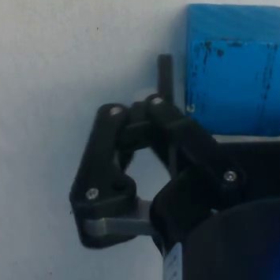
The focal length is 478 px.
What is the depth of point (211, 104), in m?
0.225
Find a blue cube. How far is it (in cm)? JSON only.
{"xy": [242, 69], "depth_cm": 21.5}
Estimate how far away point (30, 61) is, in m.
0.268
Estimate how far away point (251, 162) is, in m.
0.148
